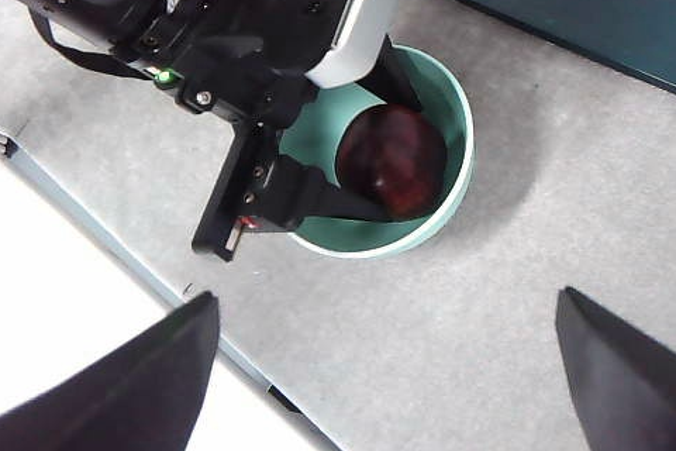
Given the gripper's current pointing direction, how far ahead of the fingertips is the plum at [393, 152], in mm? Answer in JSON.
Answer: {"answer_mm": 192}
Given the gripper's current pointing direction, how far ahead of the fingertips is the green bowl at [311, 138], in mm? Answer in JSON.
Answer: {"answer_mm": 241}
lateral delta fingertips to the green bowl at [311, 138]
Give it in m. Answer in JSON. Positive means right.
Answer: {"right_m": -0.044}
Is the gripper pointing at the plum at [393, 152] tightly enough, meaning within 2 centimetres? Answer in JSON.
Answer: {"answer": false}
